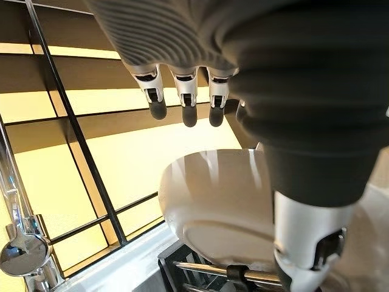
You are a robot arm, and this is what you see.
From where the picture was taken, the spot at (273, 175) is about 7 centimetres away.
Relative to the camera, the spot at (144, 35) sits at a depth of 7 centimetres.
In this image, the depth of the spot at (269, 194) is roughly 11 centimetres.
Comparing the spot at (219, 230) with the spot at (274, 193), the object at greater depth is the spot at (219, 230).
